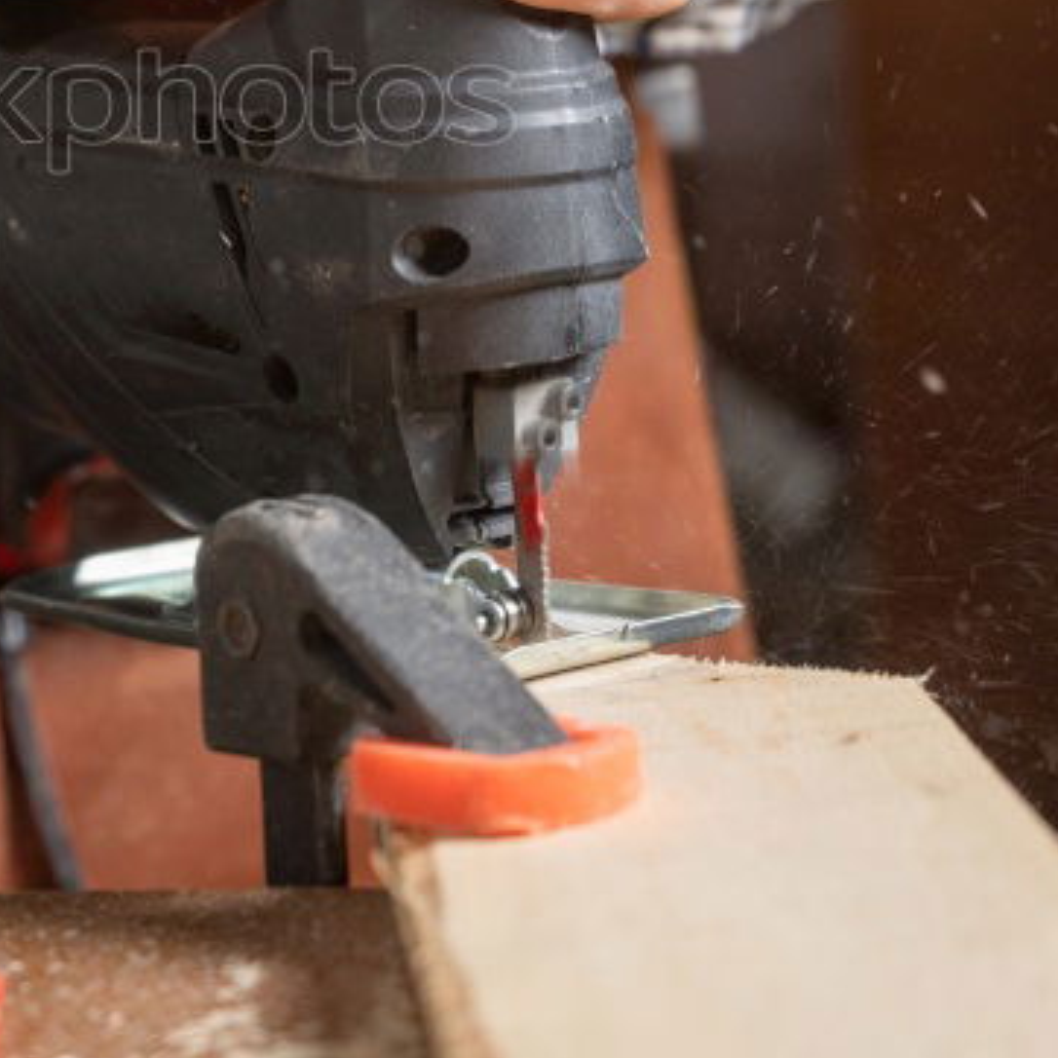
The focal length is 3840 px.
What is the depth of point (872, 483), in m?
0.77
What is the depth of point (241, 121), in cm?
73.0
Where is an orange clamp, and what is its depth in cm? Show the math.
Pixel: (498, 784)
Edge pixels: (352, 790), (644, 775)
Span in pixels = sqrt((644 - 352)^2 + (790 - 775)^2) = 292 px
Actual span: about 4.9 cm
Depth = focal length * actual span / span in pixels = 3840 * 4.9 / 292 = 64.4 cm
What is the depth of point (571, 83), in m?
0.70
